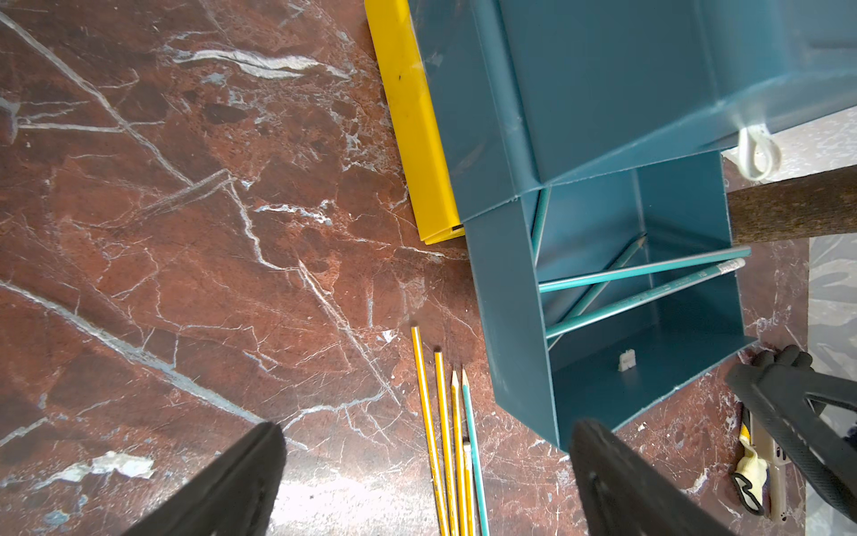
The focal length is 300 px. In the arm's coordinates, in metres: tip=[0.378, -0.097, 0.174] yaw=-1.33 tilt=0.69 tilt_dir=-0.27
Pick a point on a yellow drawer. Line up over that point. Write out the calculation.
Yellow drawer: at (413, 121)
Spot straight below the gripper: (351, 356)
Error right in the picture ≈ 0.030 m
Error up in the picture ≈ 0.163 m
Picture right, in the arm's axes = (cos(yaw), sin(yaw)) = (cos(-1.33), sin(-1.33)) = (0.238, -0.971)
Picture up, in the arm's axes = (-sin(yaw), cos(yaw)) = (0.971, 0.238)
Move = error right * picture right + error up * picture up = 0.030 * (0.238, -0.971) + 0.163 * (0.971, 0.238) = (0.165, 0.010) m
New position = tip + move = (0.378, -0.097) + (0.165, 0.010) = (0.543, -0.087) m
Length of the move = sqrt(0.165^2 + 0.010^2) = 0.165 m
Lined up before the move (within 0.02 m)? 0.165 >= 0.02, so no
